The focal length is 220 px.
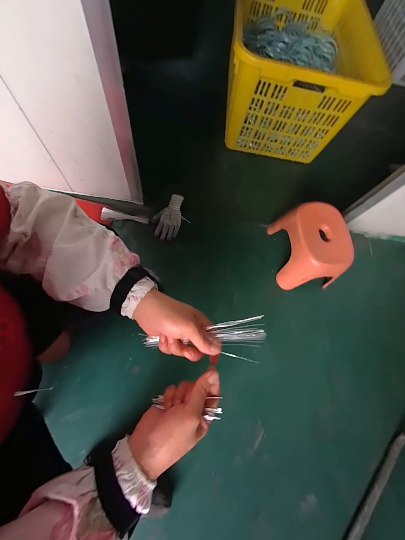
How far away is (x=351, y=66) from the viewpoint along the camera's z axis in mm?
1084

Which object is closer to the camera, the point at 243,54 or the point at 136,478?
the point at 136,478

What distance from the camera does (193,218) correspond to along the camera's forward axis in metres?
0.918

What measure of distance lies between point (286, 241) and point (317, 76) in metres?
0.567

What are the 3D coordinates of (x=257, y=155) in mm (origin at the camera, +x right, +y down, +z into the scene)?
(277, -578, 1092)

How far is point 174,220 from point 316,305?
666mm

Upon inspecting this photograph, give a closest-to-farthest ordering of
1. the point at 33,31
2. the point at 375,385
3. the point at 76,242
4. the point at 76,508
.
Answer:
1. the point at 76,508
2. the point at 76,242
3. the point at 33,31
4. the point at 375,385

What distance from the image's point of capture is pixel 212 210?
0.933m

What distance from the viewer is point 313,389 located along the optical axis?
759 mm

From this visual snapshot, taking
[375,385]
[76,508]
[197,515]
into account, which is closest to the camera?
[76,508]

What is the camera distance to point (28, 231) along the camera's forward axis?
272 mm

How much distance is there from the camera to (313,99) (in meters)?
0.817

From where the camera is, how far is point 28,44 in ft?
1.430

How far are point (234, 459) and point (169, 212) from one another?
87.5 centimetres

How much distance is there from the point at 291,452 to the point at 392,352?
0.495m

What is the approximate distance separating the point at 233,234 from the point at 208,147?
52.8cm

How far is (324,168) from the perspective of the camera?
41.62 inches

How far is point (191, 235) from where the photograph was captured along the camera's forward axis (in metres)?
0.910

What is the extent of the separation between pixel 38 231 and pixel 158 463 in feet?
1.050

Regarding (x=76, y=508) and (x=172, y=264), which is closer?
(x=76, y=508)

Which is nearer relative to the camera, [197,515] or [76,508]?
[76,508]

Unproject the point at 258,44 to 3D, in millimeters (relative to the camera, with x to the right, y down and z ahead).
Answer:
(276, -1115, 1067)

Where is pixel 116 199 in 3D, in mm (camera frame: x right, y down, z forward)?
(-349, -287, 879)
